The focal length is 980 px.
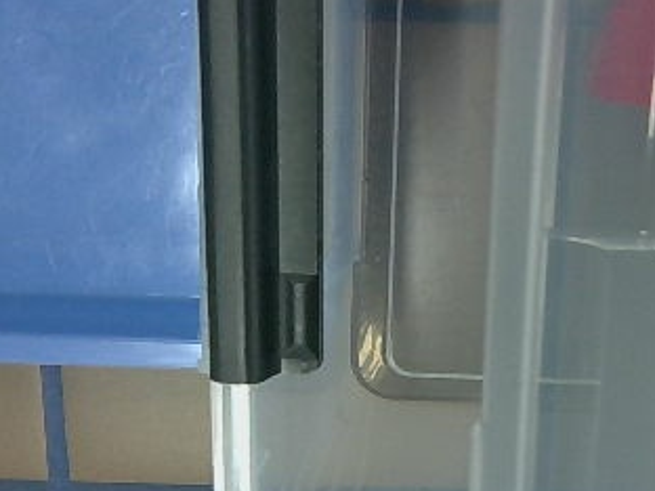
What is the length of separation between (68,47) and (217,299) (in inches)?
8.44

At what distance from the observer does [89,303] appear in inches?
19.10

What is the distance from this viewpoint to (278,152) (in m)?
0.277

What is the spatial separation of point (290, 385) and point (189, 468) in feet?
0.634

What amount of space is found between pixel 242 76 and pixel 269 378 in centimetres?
9.5

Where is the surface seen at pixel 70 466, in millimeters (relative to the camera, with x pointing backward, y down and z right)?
(-513, 112, -129)

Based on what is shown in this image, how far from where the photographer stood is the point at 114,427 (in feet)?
1.655

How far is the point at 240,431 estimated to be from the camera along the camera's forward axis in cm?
29.6

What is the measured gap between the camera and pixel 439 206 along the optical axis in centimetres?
45.0

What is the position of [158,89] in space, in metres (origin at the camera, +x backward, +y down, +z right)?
(-0.453, -0.070, -0.075)

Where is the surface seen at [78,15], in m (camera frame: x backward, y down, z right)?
(-0.448, -0.101, -0.108)

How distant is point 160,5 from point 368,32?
0.300 ft

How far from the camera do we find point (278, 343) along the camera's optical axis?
0.290 m

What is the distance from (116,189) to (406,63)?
147mm

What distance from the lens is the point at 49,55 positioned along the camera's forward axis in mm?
455

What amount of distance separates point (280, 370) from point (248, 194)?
5.5 centimetres

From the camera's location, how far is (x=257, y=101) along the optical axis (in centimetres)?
26.9

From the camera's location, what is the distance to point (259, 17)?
0.868 ft
